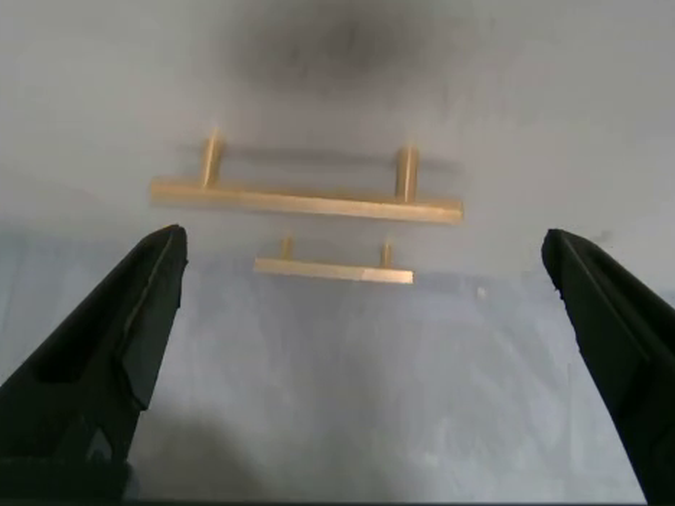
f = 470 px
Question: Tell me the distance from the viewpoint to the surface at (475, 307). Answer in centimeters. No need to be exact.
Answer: I'd say 63 centimetres.

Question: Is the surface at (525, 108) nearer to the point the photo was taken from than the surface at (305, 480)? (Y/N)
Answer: Y

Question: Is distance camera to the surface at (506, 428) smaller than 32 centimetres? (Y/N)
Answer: N

